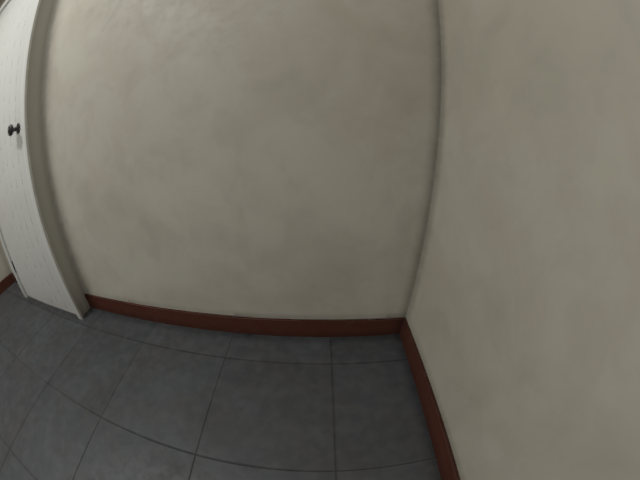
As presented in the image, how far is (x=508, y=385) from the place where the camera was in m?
0.31

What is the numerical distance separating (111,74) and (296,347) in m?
1.23

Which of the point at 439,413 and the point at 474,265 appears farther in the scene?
the point at 439,413

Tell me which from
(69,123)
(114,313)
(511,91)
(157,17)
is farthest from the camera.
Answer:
(114,313)

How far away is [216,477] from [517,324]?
80.2 cm

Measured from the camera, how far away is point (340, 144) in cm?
65.3

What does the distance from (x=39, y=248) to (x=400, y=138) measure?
1688mm

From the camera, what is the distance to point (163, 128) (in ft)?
2.01

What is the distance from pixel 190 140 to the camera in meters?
0.64

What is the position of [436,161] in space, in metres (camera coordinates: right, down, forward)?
(0.349, -0.235, 0.665)

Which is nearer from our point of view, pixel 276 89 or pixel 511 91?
pixel 511 91

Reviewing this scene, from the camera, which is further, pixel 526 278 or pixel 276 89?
pixel 276 89

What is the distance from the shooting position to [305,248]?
2.593ft

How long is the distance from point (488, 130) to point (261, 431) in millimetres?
967

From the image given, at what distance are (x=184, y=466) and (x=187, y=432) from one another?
11.9 cm

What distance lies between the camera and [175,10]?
44.0 cm

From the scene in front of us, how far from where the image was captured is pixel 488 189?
42.8cm

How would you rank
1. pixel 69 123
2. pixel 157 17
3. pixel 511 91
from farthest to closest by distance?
pixel 69 123, pixel 157 17, pixel 511 91

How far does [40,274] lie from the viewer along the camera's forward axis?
750 millimetres

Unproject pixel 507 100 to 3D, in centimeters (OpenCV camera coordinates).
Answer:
(35.2, -26.2, 32.1)

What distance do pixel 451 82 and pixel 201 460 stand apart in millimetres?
1250

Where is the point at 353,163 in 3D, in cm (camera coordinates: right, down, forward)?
(9.4, -21.6, 67.6)

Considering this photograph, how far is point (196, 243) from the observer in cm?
78.2
